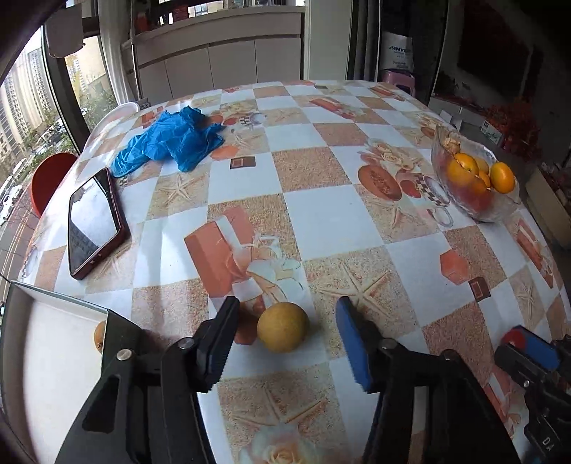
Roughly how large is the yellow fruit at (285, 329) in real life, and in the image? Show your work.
Physical span ≈ 2.4 cm
Edges: (265, 309), (300, 344)
Span in the image = √((300 - 265)² + (344 - 309)²) = 49 px
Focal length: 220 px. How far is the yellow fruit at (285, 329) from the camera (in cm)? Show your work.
Distance from the camera = focal length · physical span / span in the image = 220 · 2.4 / 49 = 10.8 cm
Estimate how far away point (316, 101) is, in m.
0.315
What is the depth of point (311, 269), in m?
0.142
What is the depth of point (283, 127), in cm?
25.3
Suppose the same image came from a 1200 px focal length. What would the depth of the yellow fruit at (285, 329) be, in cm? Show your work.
Distance from the camera = focal length · physical span / span in the image = 1200 · 2.4 / 49 = 58.8 cm
